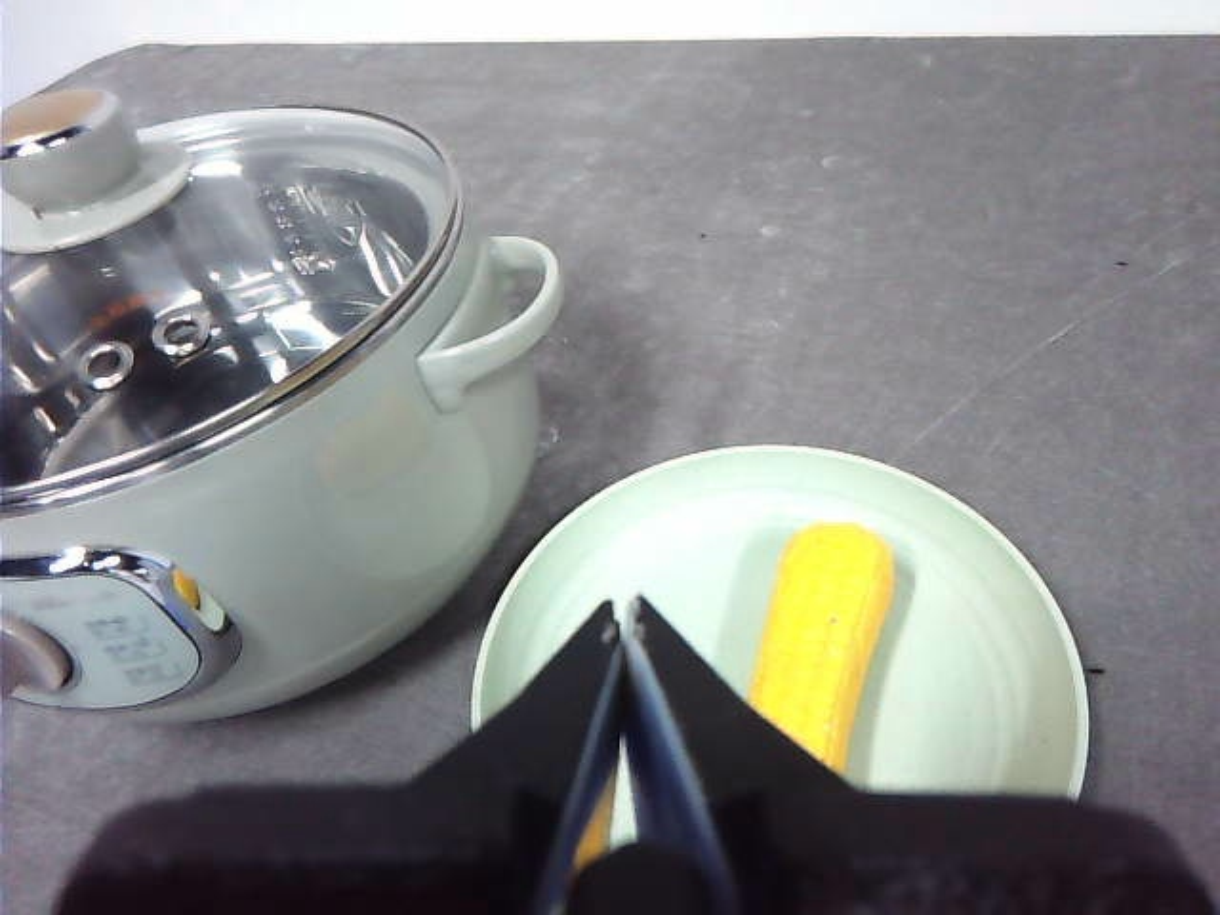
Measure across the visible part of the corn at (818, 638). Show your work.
Actual size ≈ 3.6 cm
Edges: (765, 623), (873, 654)
Size in the image = √((873 - 765)² + (654 - 623)²) = 112 px
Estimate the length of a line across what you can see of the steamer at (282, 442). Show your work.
Actual size ≈ 24.3 cm
Edges: (282, 107), (282, 700)
Size in the image = 700 - 107 = 593 px
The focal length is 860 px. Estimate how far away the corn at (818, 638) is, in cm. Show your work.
Distance = focal length · actual size / size in the image = 860 · 3.6 / 112 = 27.6 cm
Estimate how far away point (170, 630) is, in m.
0.255
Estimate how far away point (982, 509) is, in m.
0.345
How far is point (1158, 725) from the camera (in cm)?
27.6
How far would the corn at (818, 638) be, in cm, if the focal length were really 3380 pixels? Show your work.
Distance = focal length · actual size / size in the image = 3380 · 3.6 / 112 = 108.6 cm
